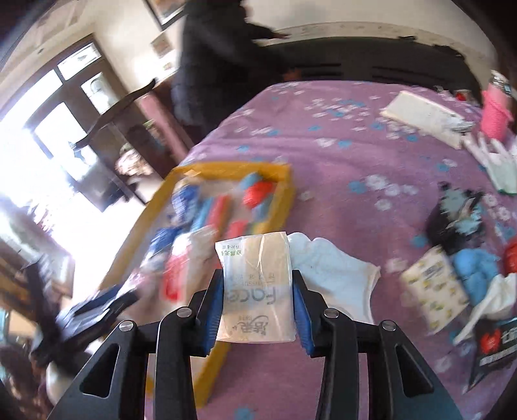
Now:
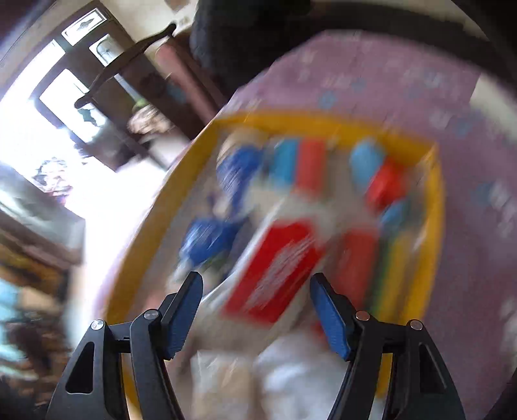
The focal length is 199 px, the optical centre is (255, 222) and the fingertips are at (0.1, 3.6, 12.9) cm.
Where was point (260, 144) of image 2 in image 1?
[199, 182]
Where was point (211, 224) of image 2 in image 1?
[168, 227]
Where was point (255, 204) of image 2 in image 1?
[193, 217]
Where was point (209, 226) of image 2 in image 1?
[167, 229]
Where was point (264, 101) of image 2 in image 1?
[209, 153]
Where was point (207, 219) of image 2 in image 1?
[166, 226]
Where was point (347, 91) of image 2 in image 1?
[264, 137]
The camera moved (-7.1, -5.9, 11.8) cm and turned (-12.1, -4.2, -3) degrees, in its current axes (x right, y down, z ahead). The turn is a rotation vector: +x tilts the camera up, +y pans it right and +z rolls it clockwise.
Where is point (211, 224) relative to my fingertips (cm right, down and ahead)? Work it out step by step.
In image 1: (168, 227)
Lens distortion: small
With the camera's turn undone = (168, 227) rotated by (12.1, 4.2, 3) degrees = (184, 181)
Disparity in y = 181 - 224 = -43 px
Pixels from centre = 181 - 222 = -41 px
Depth = (focal length * move down - pixels from centre * move ahead) / disparity = (199 * (-5.9) - (-41) * 11.8) / (-43) = (-1174.1 - (-483.8)) / (-43) = -690.3 / (-43) = 16.1 cm
Right of the camera = (x - centre x) * depth / focal length = (211 - 255) * 16.1 / 199 = -3.6 cm
Down from the camera = (y - centre y) * depth / focal length = (224 - 222) * 16.1 / 199 = 0.2 cm
From the fingertips = (right, down, depth) - fingertips = (-3.6, 0.2, 16.1) - (0.1, 3.6, 12.9) = (-3.7, -3.4, 3.2) cm
Would the fingertips close on that exact spot? no
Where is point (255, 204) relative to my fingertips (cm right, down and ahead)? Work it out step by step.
In image 1: (193, 217)
Lens distortion: too large to triangulate
Estimated depth: about 14.9 cm
Right of the camera = (x - centre x) * depth / focal length = (255 - 255) * 14.9 / 199 = 0.0 cm
Down from the camera = (y - centre y) * depth / focal length = (204 - 222) * 14.9 / 199 = -1.3 cm
From the fingertips = (right, down, depth) - fingertips = (0.0, -1.3, 14.9) - (0.1, 3.6, 12.9) = (-0.1, -4.9, 2.0) cm
Would the fingertips close on that exact spot? no
